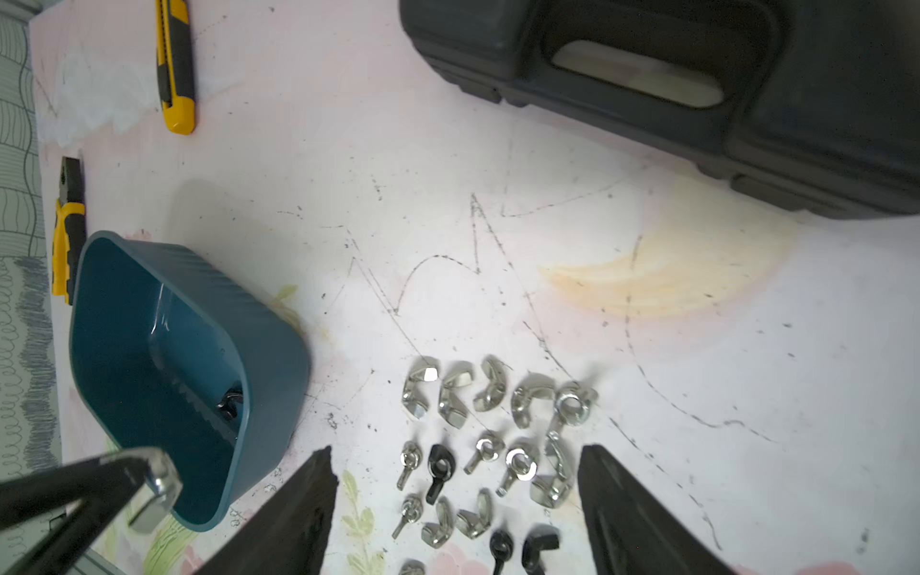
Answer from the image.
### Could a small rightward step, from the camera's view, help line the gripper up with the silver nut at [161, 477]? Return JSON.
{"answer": "no"}

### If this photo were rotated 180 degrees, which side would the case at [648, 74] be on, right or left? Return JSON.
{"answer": "left"}

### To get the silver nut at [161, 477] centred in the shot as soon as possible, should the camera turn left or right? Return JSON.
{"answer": "left"}

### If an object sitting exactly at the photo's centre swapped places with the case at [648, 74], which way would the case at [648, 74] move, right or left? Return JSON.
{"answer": "left"}

